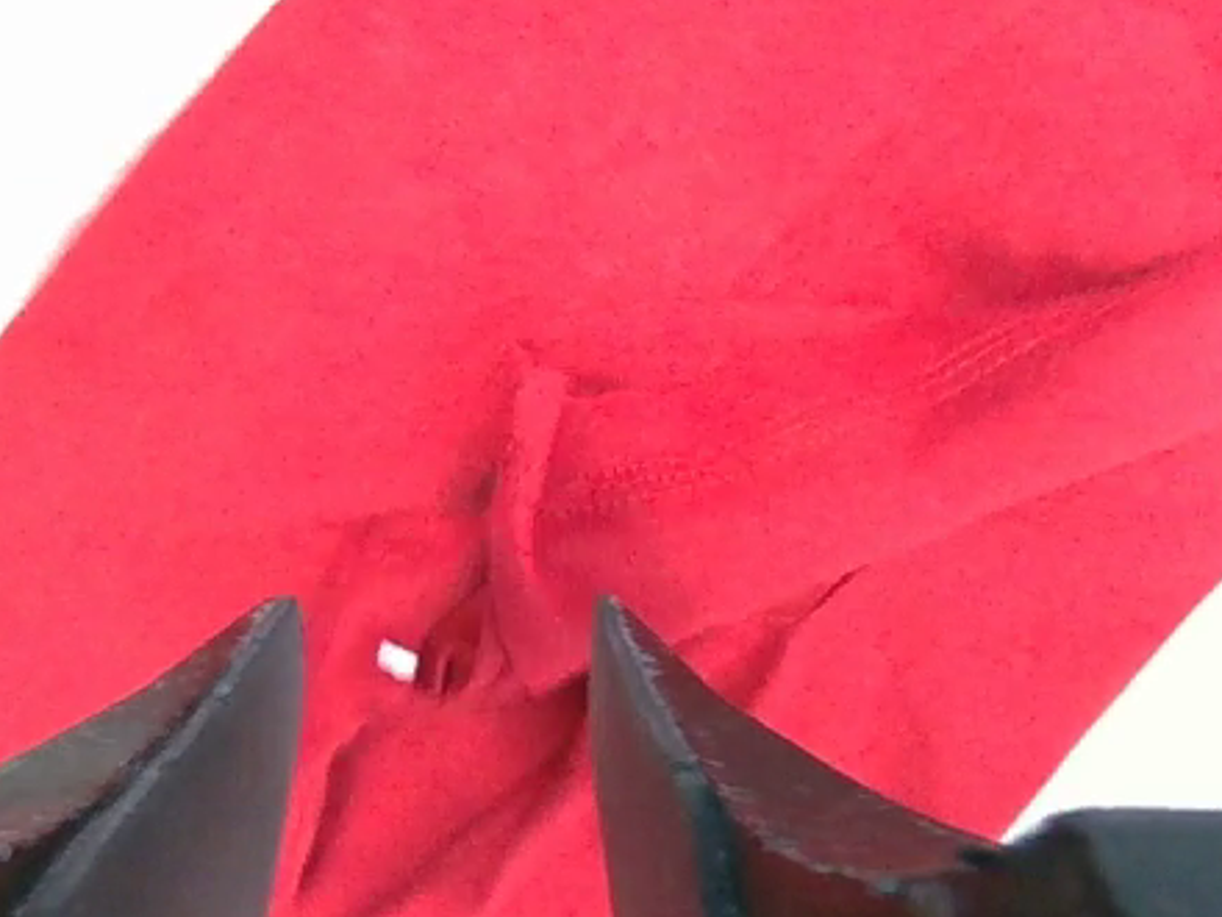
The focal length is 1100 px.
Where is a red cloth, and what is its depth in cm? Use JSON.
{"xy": [801, 243], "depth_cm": 21.8}
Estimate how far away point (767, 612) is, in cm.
23.6
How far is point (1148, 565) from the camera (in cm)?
24.6
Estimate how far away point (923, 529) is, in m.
0.212
